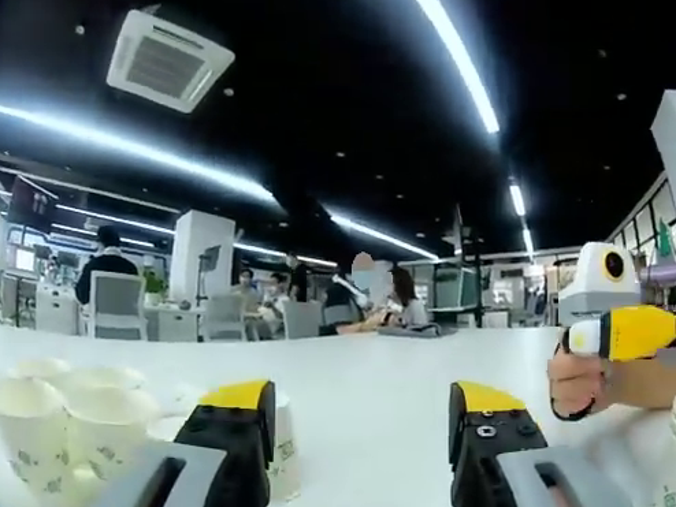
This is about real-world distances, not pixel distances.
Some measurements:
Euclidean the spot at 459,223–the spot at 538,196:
2.94 metres
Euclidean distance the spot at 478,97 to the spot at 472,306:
1.67 metres
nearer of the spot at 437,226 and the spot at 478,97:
the spot at 478,97
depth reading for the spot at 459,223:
1.78 metres
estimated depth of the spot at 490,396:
0.09 metres
